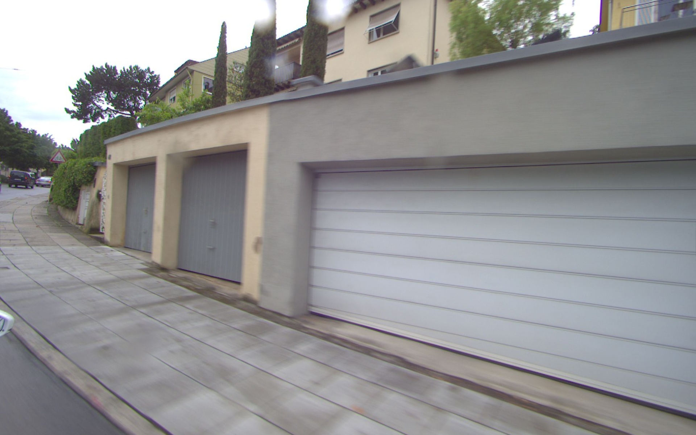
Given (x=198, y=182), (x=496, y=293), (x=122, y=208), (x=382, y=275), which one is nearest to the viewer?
(x=496, y=293)

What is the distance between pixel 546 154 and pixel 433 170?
48.3 inches

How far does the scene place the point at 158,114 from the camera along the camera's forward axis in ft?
74.7

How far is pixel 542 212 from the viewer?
11.9 feet

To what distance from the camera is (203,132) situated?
6.20 m

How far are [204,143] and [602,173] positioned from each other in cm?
569

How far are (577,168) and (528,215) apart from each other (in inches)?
24.2

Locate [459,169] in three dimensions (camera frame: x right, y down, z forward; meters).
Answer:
(1.24, -0.63, 4.03)

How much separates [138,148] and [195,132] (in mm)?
2410

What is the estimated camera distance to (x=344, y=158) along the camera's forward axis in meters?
4.44

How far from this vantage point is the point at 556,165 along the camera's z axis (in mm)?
3567

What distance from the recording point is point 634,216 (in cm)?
328

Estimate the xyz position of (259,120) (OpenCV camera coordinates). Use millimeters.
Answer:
(-1345, -1530, 5332)

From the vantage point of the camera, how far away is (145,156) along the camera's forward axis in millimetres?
7626

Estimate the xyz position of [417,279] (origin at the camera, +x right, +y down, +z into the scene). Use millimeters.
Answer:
(824, 603, 4314)

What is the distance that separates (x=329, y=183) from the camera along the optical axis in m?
5.04

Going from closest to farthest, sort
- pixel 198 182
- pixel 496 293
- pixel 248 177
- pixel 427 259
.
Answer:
pixel 496 293
pixel 427 259
pixel 248 177
pixel 198 182

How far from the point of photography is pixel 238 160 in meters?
6.12

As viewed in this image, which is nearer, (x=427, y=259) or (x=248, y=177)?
(x=427, y=259)

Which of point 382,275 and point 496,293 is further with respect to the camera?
point 382,275

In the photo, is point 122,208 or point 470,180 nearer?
point 470,180

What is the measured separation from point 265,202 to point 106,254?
5.19 meters

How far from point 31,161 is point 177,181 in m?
78.4
